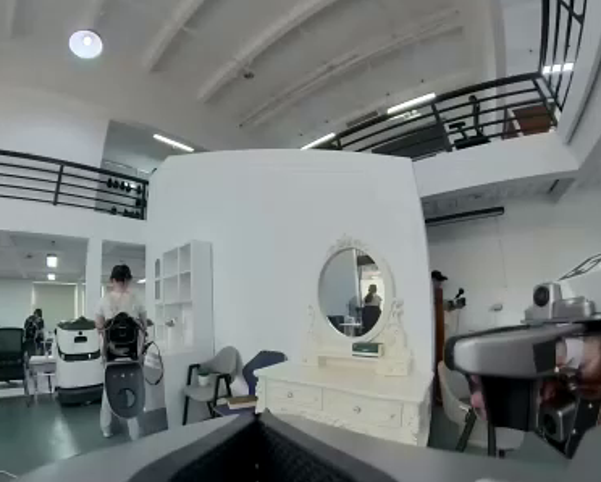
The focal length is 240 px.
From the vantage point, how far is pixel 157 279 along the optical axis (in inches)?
100.96

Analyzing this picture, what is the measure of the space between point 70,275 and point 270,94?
5545 millimetres

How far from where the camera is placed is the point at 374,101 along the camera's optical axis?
485.3 cm

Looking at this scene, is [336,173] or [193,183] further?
[193,183]

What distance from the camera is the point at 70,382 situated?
66.21 inches

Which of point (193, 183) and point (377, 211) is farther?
point (193, 183)

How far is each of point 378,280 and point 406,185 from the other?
23.46 inches

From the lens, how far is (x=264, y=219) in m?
2.06

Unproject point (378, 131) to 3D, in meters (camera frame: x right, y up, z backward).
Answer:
(1.131, 1.572, -3.516)

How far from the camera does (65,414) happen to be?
1373 millimetres

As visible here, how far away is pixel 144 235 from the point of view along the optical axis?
346.3 cm

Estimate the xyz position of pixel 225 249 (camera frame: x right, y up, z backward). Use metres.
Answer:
(-0.717, -0.071, -2.284)

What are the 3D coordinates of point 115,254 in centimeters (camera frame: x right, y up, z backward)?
(-341.2, -10.6, -377.3)

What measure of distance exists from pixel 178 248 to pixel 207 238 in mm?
330

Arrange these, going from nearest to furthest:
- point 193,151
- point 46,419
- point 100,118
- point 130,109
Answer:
point 46,419
point 100,118
point 130,109
point 193,151

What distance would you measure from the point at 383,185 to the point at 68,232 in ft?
12.51

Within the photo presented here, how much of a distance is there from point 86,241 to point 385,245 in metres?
3.83

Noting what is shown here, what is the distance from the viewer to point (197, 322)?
6.819 feet

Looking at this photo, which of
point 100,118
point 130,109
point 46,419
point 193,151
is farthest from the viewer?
point 193,151

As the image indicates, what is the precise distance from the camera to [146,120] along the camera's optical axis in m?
3.90

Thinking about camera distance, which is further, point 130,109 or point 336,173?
point 130,109

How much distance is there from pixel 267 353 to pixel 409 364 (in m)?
1.07

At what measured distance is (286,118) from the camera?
18.608ft
